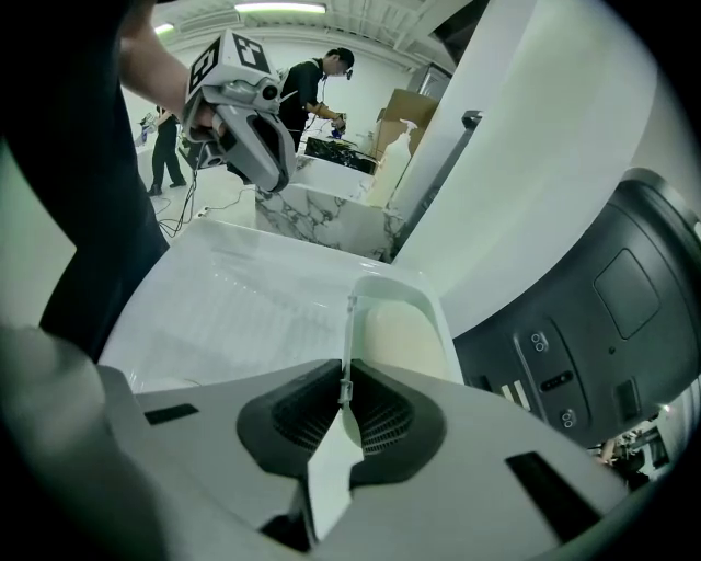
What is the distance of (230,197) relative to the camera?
157.4cm

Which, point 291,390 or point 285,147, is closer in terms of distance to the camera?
point 291,390

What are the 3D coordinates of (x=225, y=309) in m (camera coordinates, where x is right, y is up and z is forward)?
(-0.163, -0.041, 0.183)

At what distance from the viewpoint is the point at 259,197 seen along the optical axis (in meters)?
0.432

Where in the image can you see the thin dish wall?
(349, 333)

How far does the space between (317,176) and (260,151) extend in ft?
2.417

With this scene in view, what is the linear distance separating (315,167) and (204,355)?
86.0 cm

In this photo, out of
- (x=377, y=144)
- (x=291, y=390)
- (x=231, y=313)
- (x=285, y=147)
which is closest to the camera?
(x=291, y=390)

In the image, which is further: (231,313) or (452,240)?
(452,240)

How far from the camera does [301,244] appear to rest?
0.281 meters

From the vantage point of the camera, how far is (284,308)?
23.2 centimetres

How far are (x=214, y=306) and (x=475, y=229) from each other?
16.03 inches

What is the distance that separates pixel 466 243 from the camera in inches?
9.97

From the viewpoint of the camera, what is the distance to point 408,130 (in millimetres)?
399

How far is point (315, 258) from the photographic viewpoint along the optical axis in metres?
0.276

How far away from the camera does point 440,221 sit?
32.5cm

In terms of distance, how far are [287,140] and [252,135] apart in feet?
0.152

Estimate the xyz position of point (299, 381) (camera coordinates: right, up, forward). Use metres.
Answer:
(-0.027, -0.054, 0.076)
